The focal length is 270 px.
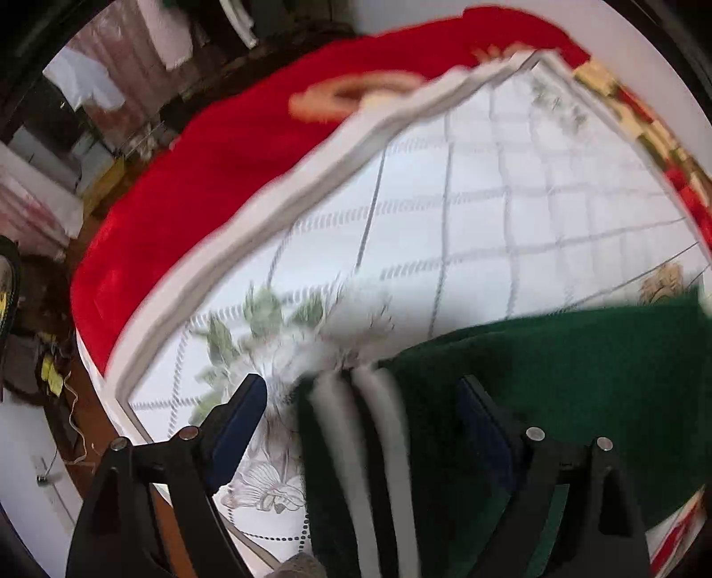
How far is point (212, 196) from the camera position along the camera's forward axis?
0.669 ft

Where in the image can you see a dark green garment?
[556,377]

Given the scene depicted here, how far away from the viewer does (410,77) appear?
24.5 centimetres

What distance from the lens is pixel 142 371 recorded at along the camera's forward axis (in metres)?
0.161

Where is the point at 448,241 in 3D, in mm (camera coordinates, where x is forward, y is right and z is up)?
(180, 64, 42)

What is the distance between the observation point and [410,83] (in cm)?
24.0

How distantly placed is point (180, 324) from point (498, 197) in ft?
0.876

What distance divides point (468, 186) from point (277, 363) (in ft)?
0.637

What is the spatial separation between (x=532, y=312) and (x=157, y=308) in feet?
0.901

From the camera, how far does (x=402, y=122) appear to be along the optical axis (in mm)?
218

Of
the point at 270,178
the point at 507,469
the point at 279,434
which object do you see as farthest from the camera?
the point at 270,178

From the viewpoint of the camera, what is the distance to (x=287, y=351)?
163 millimetres

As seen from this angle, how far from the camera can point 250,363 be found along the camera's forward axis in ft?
0.527

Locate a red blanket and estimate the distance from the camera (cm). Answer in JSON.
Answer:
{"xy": [214, 178], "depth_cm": 20.9}

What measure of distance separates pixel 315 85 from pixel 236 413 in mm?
327

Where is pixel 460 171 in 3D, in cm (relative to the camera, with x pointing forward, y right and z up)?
(20.0, 8.7, 10.9)

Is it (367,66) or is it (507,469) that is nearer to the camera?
(507,469)

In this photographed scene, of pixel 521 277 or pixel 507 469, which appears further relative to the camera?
pixel 521 277

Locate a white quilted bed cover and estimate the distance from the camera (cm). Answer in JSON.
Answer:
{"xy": [489, 200], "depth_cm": 19.1}

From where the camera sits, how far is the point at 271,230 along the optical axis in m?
0.183
